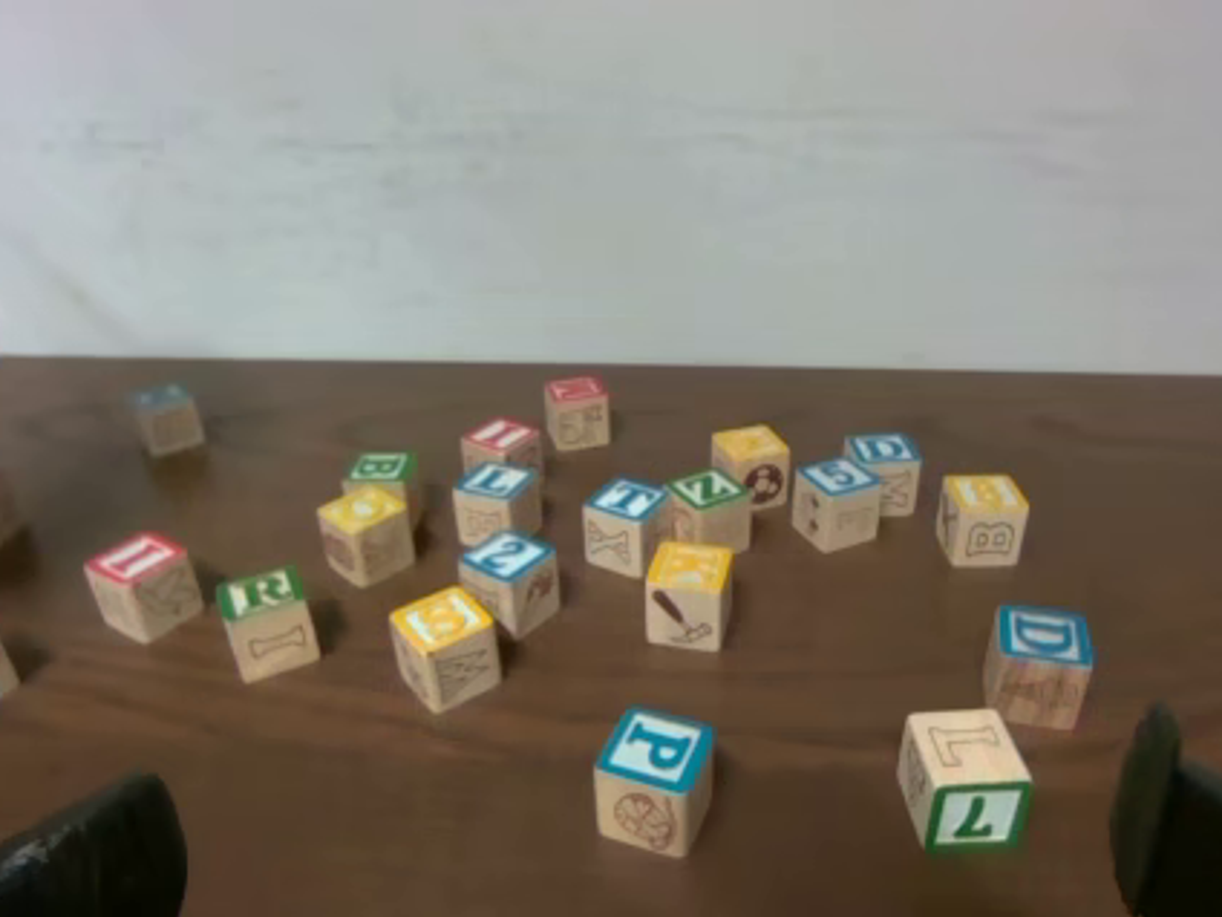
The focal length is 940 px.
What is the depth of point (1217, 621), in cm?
38.5
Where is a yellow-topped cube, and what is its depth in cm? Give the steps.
Position in the image: (690, 575)
Edge pixels: (688, 546), (688, 647)
Size in the image = 647 - 546 = 101 px
Actual size ≈ 4.0 cm
Distance from the camera = focal length * actual size / size in the image = 940 * 4.0 / 101 = 37.2 cm
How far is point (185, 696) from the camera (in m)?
0.363
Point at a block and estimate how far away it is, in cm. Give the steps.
Position in the image: (652, 777)
Edge pixels: (634, 845), (673, 716)
Size in the image = sqrt((673 - 634)^2 + (845 - 716)^2) = 135 px
Actual size ≈ 4.2 cm
Distance from the camera = focal length * actual size / size in the image = 940 * 4.2 / 135 = 29.2 cm
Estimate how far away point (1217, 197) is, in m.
0.537
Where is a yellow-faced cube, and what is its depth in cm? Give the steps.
Position in the image: (448, 647)
Edge pixels: (426, 597), (467, 698)
Size in the image = sqrt((467 - 426)^2 + (698 - 597)^2) = 109 px
Actual size ≈ 4.1 cm
Distance from the camera = focal length * actual size / size in the image = 940 * 4.1 / 109 = 35.4 cm
